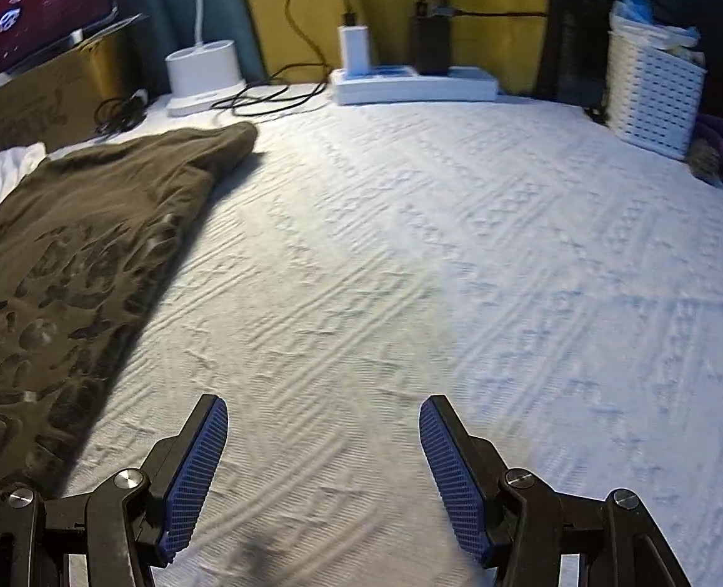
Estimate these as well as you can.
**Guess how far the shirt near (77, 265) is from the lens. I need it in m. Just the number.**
0.191

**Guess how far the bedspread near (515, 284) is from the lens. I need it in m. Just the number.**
0.189

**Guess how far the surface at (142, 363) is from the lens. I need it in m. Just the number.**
0.162

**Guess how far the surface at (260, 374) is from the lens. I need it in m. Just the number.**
0.159

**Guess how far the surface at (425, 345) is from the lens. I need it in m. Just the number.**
0.166

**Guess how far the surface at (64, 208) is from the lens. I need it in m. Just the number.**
0.231

